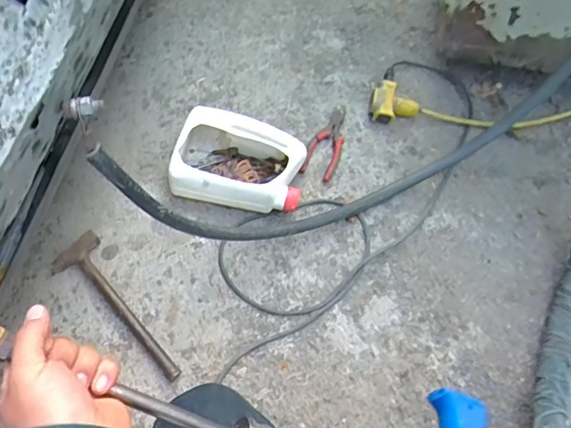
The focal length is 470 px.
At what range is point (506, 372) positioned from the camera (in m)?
0.79

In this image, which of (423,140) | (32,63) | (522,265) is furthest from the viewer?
(423,140)

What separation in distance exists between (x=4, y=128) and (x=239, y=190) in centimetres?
45.7

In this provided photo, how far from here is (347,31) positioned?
1095 millimetres

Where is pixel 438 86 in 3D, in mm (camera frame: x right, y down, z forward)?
(310, -265, 1029)

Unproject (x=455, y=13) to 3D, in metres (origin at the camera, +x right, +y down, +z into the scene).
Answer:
(0.299, -0.360, 0.893)

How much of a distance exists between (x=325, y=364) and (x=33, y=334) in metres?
0.52

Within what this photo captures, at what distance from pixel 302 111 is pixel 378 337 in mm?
465

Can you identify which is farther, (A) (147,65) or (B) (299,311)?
(A) (147,65)

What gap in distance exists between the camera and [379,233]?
2.863 ft

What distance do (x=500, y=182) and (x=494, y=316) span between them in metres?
0.27

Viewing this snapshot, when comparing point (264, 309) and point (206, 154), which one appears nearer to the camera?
point (264, 309)

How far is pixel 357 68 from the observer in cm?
104.5

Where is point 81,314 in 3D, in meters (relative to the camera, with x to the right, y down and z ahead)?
(-0.342, 0.169, 0.753)

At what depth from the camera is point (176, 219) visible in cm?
62.4

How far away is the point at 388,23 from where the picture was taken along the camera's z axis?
1113mm

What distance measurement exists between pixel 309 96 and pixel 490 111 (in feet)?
1.19

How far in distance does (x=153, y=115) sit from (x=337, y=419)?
2.132ft

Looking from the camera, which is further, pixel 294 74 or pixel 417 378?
pixel 294 74

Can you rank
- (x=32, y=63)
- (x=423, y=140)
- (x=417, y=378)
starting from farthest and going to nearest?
(x=423, y=140) > (x=417, y=378) > (x=32, y=63)

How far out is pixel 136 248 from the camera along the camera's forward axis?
0.81 metres

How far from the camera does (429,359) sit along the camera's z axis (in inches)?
30.74

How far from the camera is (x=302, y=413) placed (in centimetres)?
72.3
